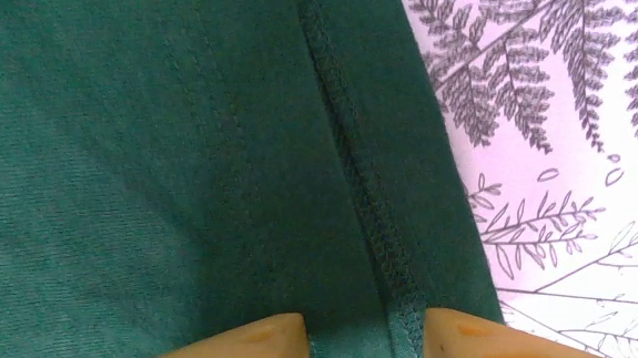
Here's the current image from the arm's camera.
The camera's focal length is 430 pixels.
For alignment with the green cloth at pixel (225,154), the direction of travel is left.
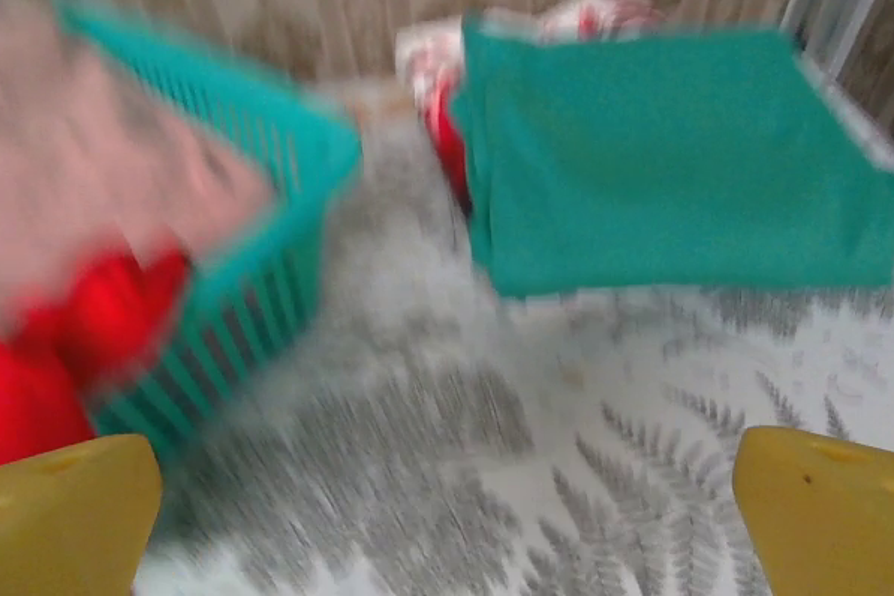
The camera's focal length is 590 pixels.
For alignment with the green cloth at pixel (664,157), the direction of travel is right.
